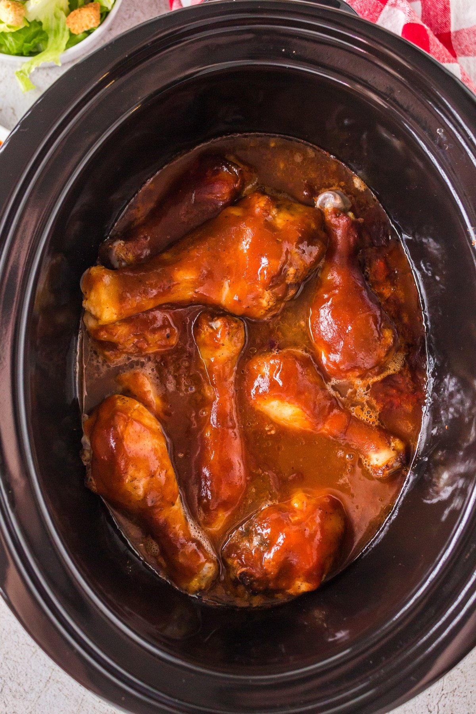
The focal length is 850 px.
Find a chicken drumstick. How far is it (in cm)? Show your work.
Position in the image: (218, 264)
Edges: (83, 305), (323, 234)
Size in pixels = √((323 − 83)² + (305 − 234)²) = 250 px
Physical size ≈ 13.0 cm
Distance = focal length × physical size / size in pixels = 850 × 13.0 / 250 = 44.2 cm
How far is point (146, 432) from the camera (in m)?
0.443
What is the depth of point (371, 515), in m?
0.481
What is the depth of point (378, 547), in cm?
47.9
